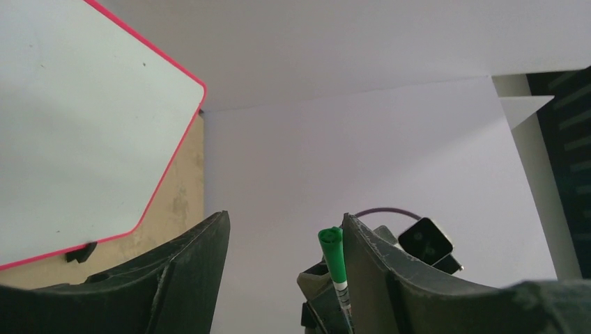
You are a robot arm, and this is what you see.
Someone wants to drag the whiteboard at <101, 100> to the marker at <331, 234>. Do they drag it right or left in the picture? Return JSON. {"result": "right"}
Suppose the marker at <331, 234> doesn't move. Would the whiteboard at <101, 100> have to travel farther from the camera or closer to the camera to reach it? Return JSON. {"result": "closer"}
